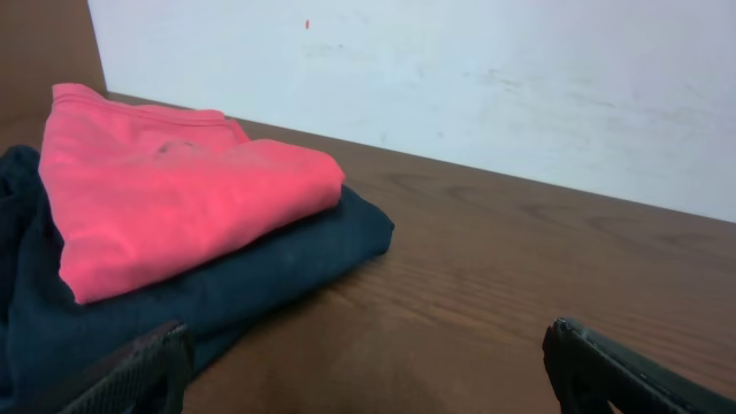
[request] how far ahead along the gripper direction is the black garment @ (62, 334)
(A) 0.058 m
(B) 0.030 m
(C) 0.114 m
[reply] A
[request] Lateral offset, tool tip to the black garment @ (62, 334)?
(A) 0.144 m right
(B) 0.144 m left
[reply] B
